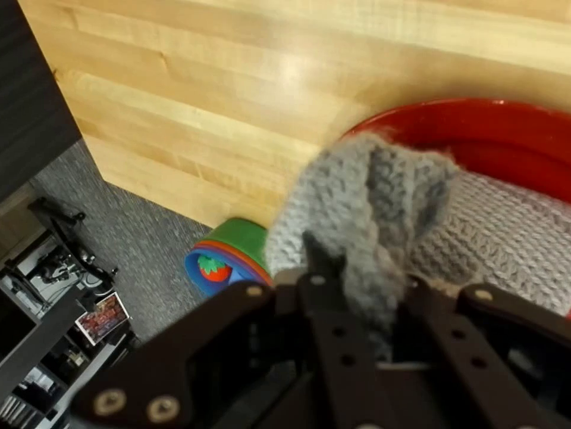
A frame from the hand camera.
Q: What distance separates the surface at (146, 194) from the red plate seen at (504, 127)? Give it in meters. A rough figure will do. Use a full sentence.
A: The real-world distance between the surface at (146, 194) and the red plate seen at (504, 127) is approximately 0.47 m.
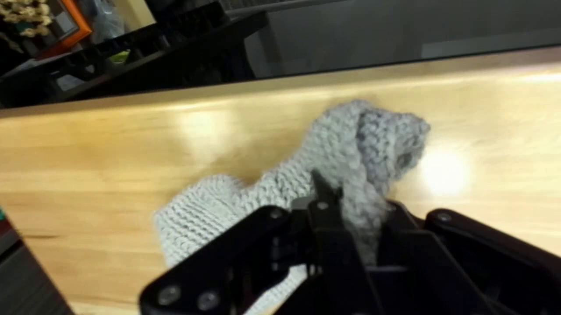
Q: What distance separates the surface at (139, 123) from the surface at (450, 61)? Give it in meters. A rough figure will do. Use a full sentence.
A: The real-world distance between the surface at (139, 123) and the surface at (450, 61) is approximately 0.23 m.
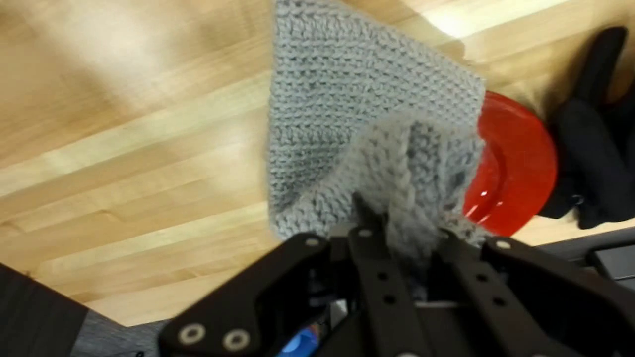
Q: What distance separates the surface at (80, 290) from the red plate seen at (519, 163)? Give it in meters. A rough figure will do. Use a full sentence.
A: The real-world distance between the surface at (80, 290) and the red plate seen at (519, 163) is approximately 0.56 m.
